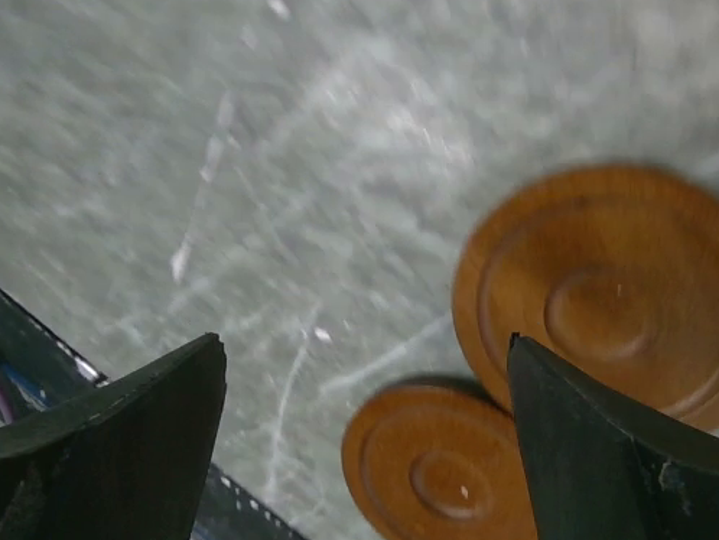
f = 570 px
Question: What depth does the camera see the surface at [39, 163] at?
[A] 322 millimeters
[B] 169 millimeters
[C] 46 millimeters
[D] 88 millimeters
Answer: [A] 322 millimeters

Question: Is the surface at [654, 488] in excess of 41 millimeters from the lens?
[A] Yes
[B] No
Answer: [A] Yes

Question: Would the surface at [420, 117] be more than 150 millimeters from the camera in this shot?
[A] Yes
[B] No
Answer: [A] Yes

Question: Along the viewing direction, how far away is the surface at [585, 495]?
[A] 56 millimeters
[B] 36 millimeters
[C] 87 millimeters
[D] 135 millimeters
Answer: [C] 87 millimeters

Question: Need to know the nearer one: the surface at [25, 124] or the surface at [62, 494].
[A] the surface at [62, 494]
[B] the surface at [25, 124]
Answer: [A] the surface at [62, 494]

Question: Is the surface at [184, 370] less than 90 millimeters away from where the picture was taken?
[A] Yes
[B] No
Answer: [B] No

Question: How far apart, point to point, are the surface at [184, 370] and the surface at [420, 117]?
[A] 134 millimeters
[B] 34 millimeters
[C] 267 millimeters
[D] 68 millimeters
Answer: [A] 134 millimeters

